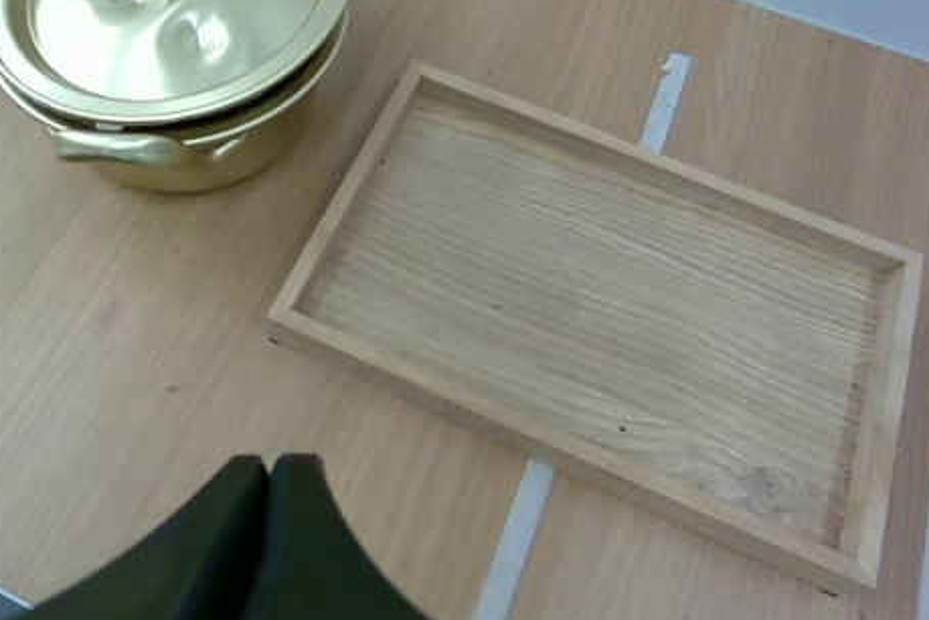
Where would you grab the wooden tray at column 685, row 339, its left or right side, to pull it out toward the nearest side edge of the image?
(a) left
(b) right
b
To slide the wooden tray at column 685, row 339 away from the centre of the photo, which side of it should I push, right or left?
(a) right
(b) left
b
